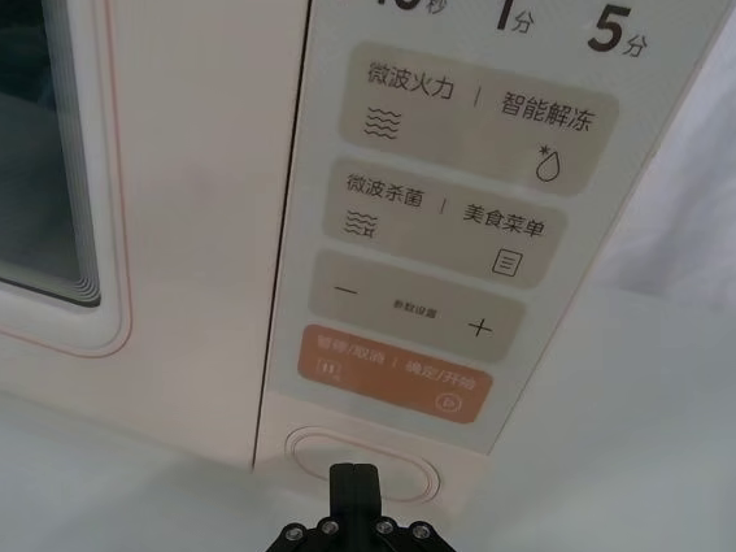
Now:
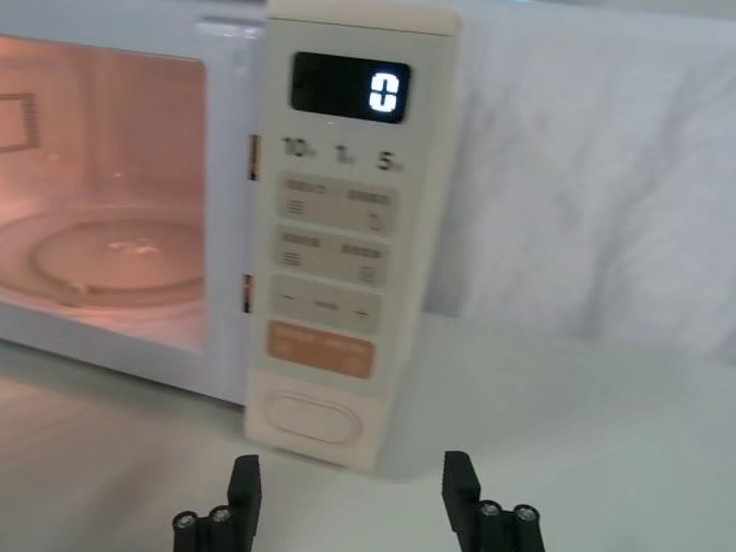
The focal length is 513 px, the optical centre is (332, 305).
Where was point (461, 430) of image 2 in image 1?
[540, 441]
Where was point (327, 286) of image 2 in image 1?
[424, 277]
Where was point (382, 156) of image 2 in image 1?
[606, 16]
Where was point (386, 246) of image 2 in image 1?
[560, 213]
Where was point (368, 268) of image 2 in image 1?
[511, 252]
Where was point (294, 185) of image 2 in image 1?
[384, 75]
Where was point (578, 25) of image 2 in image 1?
out of view
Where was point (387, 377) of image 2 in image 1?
[502, 423]
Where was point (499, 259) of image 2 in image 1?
hidden
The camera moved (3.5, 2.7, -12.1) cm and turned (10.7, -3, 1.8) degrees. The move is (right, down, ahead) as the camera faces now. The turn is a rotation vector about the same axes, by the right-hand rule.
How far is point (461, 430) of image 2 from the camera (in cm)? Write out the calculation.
Same point in image 1: (540, 441)
Lens distortion: small
Without the rotation = (540, 441) rotated by (-10.7, 3, -1.8) degrees = (595, 547)
Parallax in x = 595 − 461 = 134 px
Pixels from centre = 595 − 332 = 263 px
Depth = (focal length × move right − pixels from centre × move ahead) / parallax = (513 × 3.5 − 263 × (-12.1)) / 134 = (1795.5 − (-3182.3)) / 134 = 4977.8 / 134 = 37.1 cm
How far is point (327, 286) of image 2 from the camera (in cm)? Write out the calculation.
Same point in image 1: (424, 277)
Lens distortion: small
Without the rotation = (424, 277) rotated by (-10.7, 3, -1.8) degrees = (453, 370)
Parallax in x = 453 − 327 = 126 px
Pixels from centre = 453 − 332 = 121 px
Depth = (focal length × move right − pixels from centre × move ahead) / parallax = (513 × 3.5 − 121 × (-12.1)) / 126 = (1795.5 − (-1464.1)) / 126 = 3259.6 / 126 = 25.9 cm
